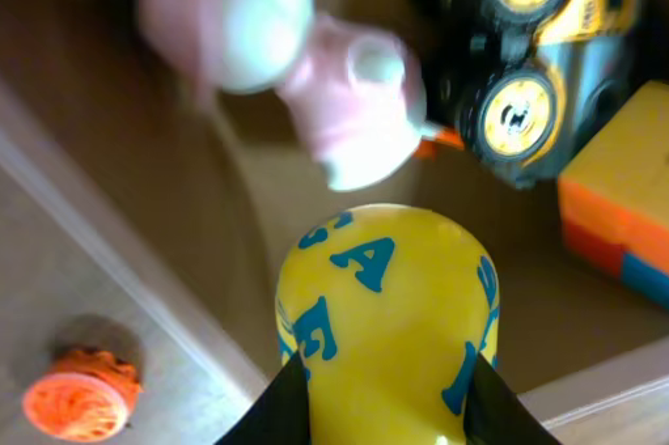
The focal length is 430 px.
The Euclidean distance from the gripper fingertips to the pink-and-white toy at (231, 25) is 103 mm.
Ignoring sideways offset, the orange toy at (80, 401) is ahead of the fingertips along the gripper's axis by 90 mm.
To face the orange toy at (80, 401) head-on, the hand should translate 171 mm left and 124 mm down.
